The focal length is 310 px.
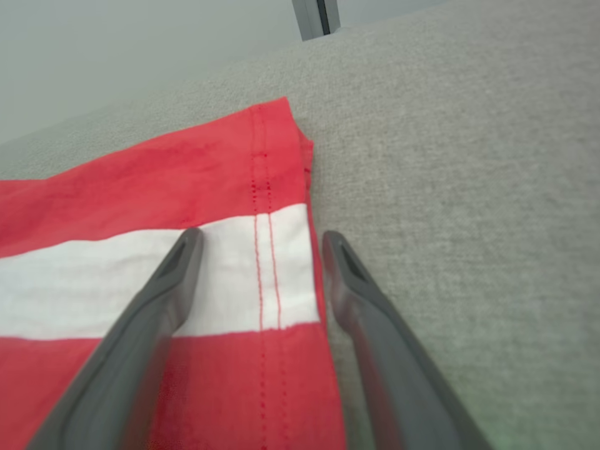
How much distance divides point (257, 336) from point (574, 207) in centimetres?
9.8

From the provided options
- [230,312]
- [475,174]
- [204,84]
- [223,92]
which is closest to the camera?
[230,312]

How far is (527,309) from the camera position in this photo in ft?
0.27

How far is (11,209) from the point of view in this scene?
0.402 ft

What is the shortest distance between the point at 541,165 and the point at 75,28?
0.69 m

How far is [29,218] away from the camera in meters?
0.12

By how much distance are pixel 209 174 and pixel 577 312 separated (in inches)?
4.62

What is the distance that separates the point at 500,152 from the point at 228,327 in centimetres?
10.9

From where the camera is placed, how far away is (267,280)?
8.8 centimetres

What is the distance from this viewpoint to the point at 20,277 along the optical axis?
0.302 ft

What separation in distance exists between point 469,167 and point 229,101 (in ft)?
0.48

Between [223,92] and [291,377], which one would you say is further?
[223,92]

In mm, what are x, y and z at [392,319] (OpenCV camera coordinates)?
(21, 21, 72)

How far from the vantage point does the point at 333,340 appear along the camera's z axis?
8.7 cm

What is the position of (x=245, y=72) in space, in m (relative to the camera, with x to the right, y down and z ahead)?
(-0.042, -0.116, 0.226)

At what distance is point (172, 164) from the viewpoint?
5.04 inches

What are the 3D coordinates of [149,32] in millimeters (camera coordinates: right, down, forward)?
(-258, -332, 487)

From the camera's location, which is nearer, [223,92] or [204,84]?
[223,92]

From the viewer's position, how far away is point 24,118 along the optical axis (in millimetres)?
650

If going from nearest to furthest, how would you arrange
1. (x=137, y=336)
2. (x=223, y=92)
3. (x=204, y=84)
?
(x=137, y=336) < (x=223, y=92) < (x=204, y=84)

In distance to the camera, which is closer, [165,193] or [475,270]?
[475,270]

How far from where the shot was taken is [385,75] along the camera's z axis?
0.536 feet

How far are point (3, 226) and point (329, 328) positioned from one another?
0.15 meters
